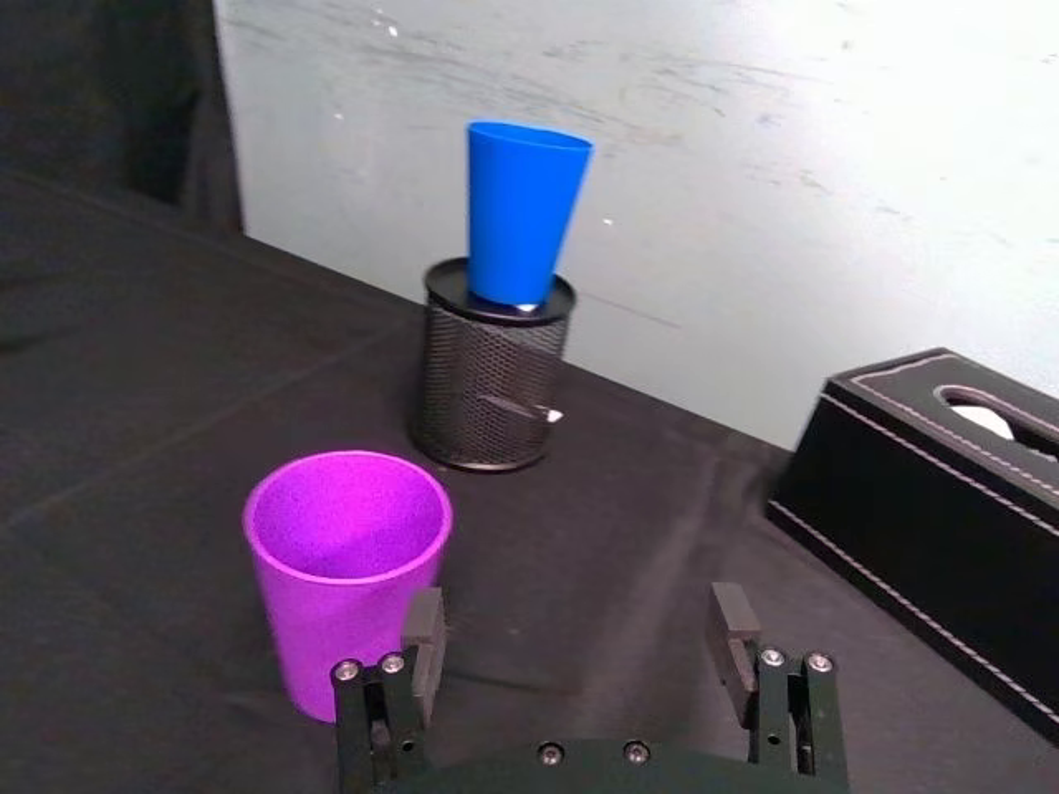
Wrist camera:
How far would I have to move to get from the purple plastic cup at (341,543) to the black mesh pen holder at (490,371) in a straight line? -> 5.0 in
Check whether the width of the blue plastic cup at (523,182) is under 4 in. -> Yes
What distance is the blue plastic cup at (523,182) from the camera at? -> 11.9 in
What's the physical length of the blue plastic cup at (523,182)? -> 3.6 in
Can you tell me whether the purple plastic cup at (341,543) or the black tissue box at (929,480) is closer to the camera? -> The purple plastic cup
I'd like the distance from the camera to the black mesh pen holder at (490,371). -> 13.3 in
